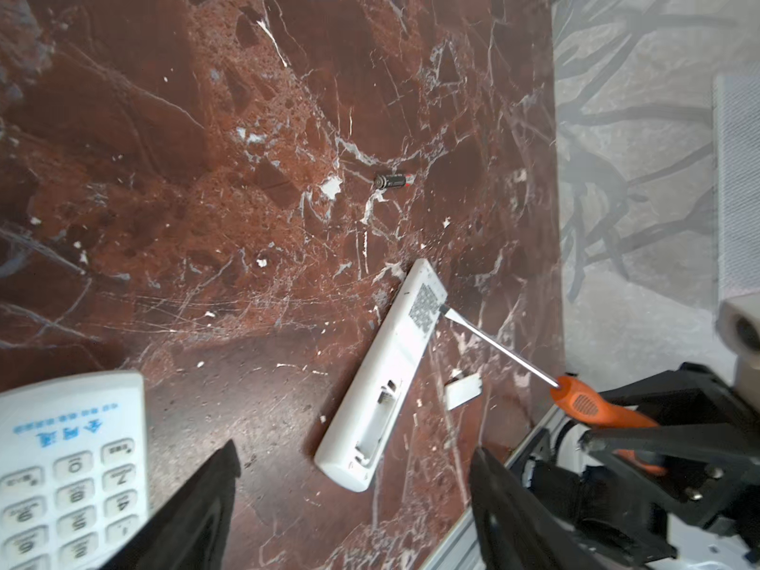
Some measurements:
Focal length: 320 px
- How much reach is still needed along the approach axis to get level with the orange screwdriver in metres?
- around 0.092 meters
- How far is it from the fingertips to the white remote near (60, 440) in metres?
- around 0.112 meters
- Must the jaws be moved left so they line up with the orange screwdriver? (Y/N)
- N
